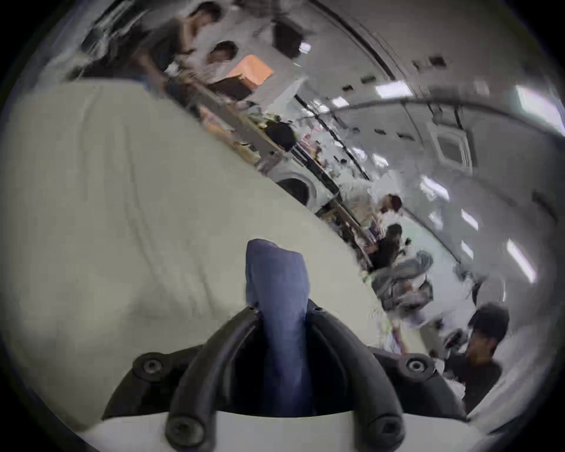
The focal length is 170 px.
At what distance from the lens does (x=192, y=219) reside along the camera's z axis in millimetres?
339

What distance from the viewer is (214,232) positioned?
36.6cm

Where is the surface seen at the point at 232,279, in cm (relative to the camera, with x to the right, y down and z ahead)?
(-9.7, 10.3, 30.6)

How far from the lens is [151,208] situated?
0.266 m

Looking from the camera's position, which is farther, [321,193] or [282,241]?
[321,193]

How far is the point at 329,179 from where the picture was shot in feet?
4.648

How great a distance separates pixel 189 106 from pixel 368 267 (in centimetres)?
204.3

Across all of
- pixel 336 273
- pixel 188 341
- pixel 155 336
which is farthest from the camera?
pixel 336 273

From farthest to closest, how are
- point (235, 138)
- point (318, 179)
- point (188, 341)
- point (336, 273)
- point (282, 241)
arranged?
point (318, 179)
point (235, 138)
point (336, 273)
point (282, 241)
point (188, 341)

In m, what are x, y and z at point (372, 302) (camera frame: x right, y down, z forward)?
(0.507, 0.423, 0.795)

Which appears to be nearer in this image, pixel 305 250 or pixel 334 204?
pixel 305 250

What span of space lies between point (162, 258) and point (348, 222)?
165.5 cm

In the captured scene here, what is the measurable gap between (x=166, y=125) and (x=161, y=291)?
0.766m

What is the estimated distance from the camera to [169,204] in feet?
1.021

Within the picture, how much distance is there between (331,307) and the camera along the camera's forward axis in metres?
0.480

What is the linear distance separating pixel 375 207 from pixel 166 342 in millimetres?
1865

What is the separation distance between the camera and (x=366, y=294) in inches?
32.35

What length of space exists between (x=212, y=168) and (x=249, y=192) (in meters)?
0.185

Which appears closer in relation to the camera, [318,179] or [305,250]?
[305,250]

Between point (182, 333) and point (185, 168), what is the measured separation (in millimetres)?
470

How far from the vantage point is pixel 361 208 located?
5.268 feet

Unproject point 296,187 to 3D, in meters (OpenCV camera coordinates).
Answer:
(0.122, -0.341, 1.428)

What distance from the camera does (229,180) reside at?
641mm
